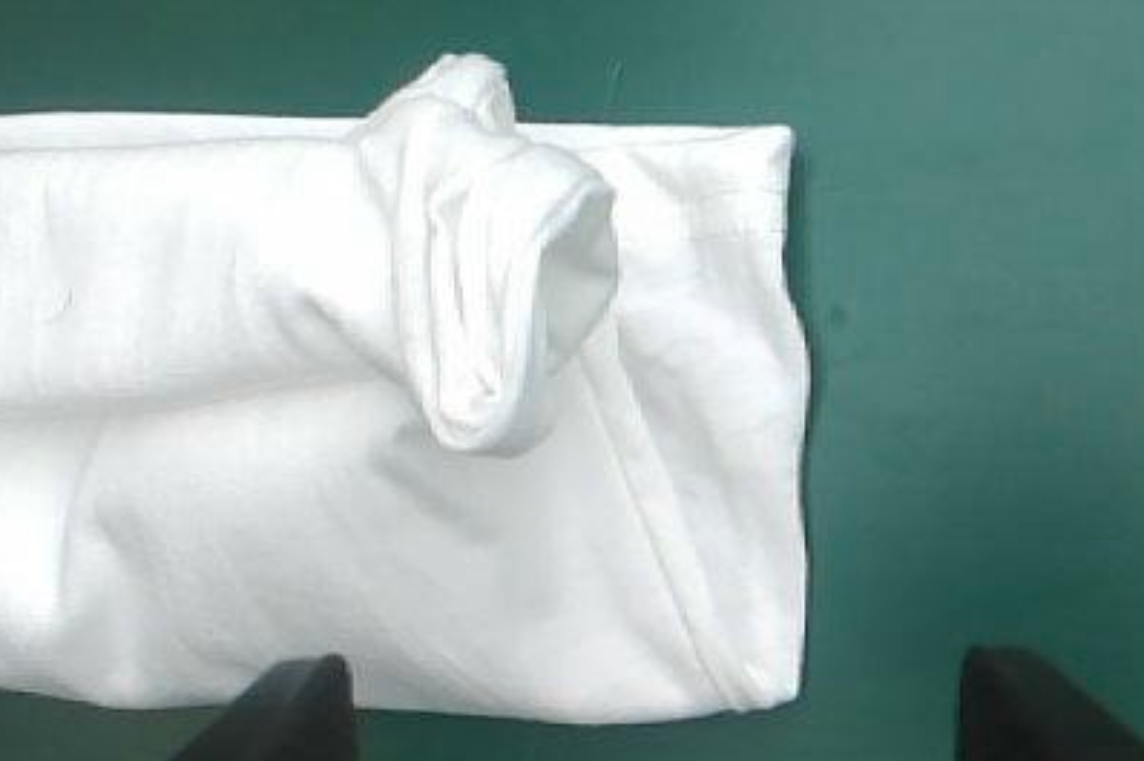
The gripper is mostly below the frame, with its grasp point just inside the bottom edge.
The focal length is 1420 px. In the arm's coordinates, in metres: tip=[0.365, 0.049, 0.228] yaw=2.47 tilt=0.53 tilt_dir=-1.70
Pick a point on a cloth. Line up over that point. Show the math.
Cloth: pixel (162, 403)
Going straight down, the gripper lands at: (860, 625)
Offset right in the picture ≈ -0.136 m
Offset up in the picture ≈ 0.040 m
Picture right, in the arm's axes = (cos(yaw), sin(yaw)) = (cos(2.47), sin(2.47)) = (-0.783, 0.622)
Picture up, in the arm's axes = (-sin(yaw), cos(yaw)) = (-0.622, -0.783)
Move = offset right × picture right + offset up × picture up = -0.136 × (-0.783, 0.622) + 0.040 × (-0.622, -0.783) = (0.082, -0.116) m
Goal = tip + move = (0.365, 0.049) + (0.082, -0.116) = (0.447, -0.067) m
Length of the move = √(0.082² + (-0.116)²) = 0.142 m
Already lined up (within 0.02 m)? 0.142 ≥ 0.02, so no
